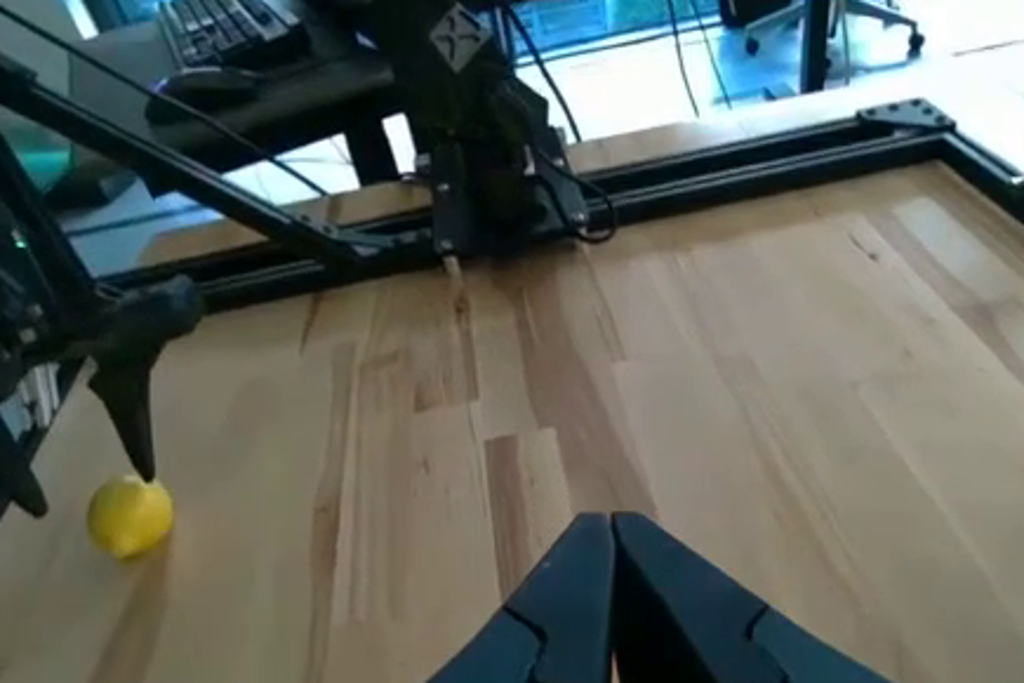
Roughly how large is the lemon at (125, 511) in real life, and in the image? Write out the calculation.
Physical size ≈ 4.3 cm
Opposite edges: (101, 487), (156, 542)
Apparent size = √((156 − 101)² + (542 − 487)²) = 78 px
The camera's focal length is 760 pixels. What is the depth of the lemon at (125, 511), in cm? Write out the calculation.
Depth = focal length × physical size / apparent size = 760 × 4.3 / 78 = 41.9 cm
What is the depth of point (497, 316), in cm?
56.5
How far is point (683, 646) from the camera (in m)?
0.068
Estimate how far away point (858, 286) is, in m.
0.526
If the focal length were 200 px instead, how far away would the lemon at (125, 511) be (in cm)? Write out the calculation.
Depth = focal length × physical size / apparent size = 200 × 4.3 / 78 = 11.0 cm
